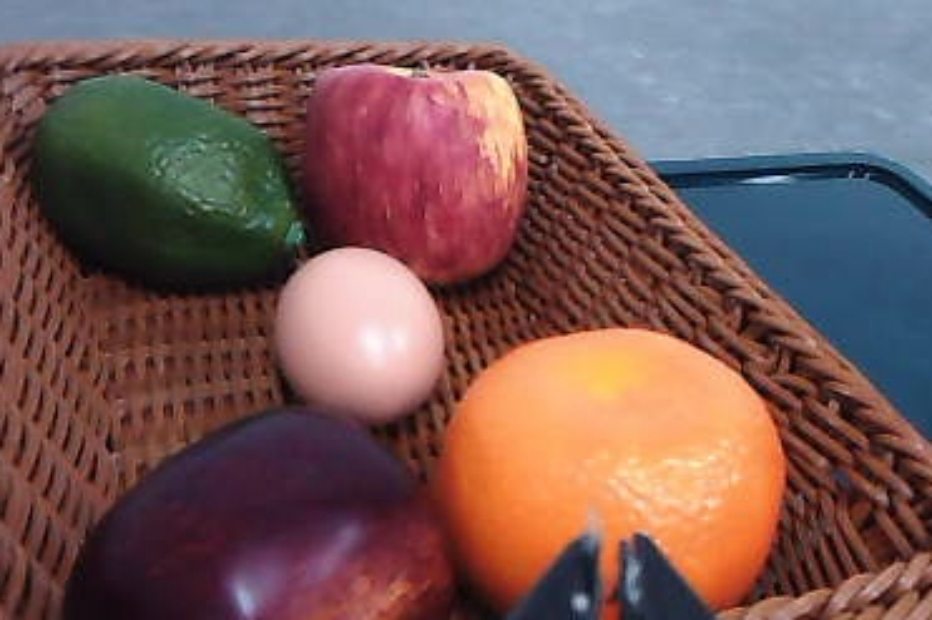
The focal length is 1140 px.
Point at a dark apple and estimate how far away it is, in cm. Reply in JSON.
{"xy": [257, 566], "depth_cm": 19.3}
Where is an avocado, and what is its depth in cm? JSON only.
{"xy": [164, 181], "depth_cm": 32.7}
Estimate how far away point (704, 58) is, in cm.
65.6
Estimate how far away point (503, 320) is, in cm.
37.1
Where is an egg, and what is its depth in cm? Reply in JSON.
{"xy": [357, 332], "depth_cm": 28.9}
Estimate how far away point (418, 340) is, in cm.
29.4
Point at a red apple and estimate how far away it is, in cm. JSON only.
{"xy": [415, 164], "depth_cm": 33.5}
